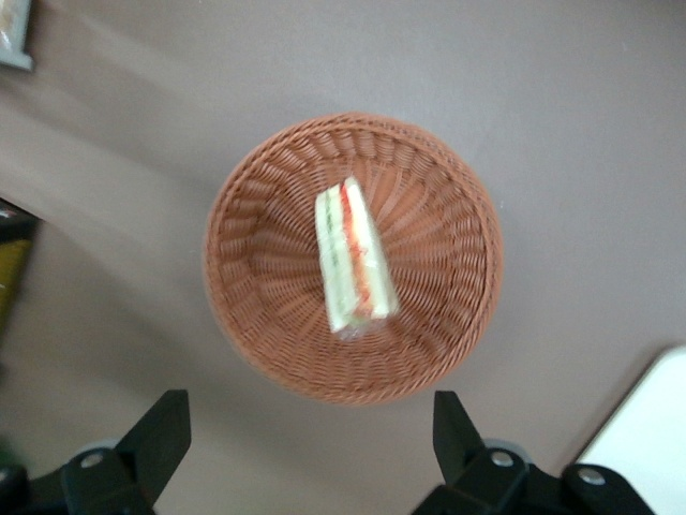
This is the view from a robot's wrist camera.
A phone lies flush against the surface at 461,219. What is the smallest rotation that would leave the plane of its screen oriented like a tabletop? ~55°
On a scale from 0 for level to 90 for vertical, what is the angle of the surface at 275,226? ~2°
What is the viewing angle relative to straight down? ~14°
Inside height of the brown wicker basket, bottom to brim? ~4.5 cm
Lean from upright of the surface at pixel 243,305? ~37°
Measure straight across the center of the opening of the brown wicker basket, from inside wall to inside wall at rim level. ~27.7 cm
